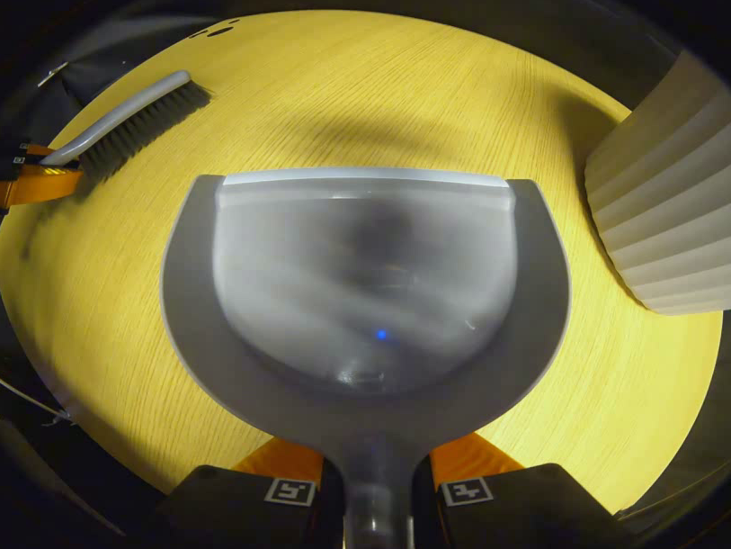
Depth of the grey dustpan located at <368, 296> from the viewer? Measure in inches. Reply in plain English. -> Its depth is about 6.0 in.
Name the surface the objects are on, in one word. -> Table
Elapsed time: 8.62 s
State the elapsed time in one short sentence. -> The elapsed time is 8.62 s.
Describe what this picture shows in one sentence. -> A gripper holds a grey dustpan over a round wooden table, with a brush held by another gripper on the left and a ribbed, pale container on the right.
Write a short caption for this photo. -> Gripper holding a grey dustpan
